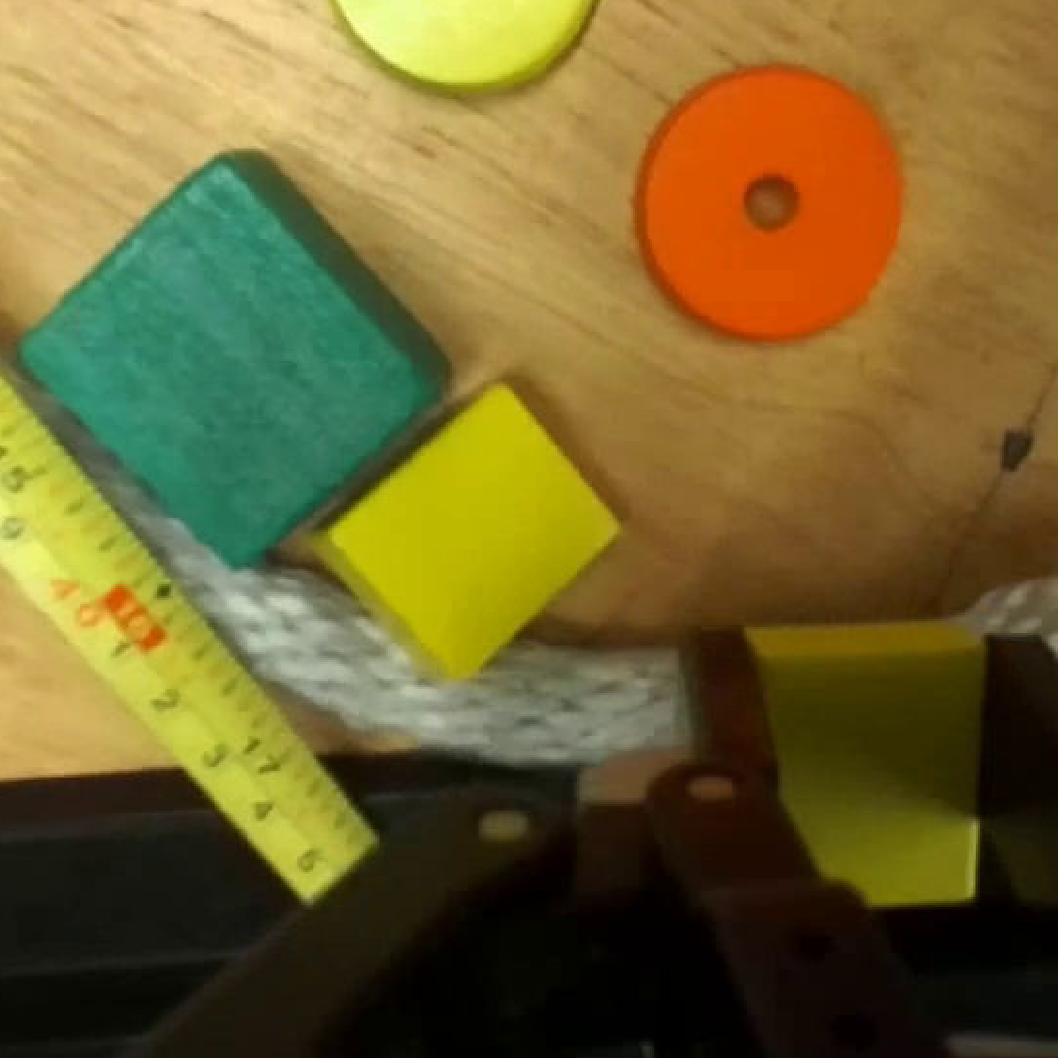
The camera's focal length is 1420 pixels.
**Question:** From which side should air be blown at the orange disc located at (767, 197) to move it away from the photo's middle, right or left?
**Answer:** left

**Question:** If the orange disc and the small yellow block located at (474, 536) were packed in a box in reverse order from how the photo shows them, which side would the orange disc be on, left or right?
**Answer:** left

